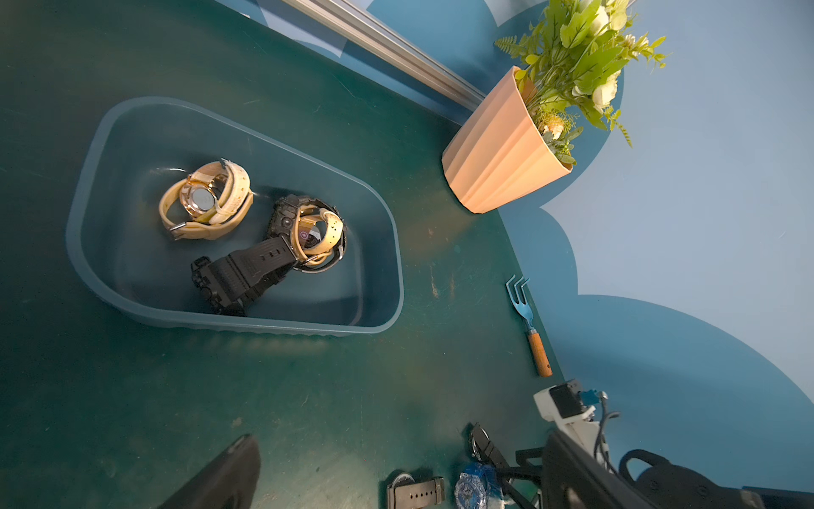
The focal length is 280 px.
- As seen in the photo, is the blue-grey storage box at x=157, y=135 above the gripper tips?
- Yes.
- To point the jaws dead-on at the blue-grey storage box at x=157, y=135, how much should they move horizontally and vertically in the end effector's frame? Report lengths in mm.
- Left by 190 millimetres, then up by 76 millimetres.
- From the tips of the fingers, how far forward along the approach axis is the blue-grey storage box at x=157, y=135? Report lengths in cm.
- About 17.8 centimetres.
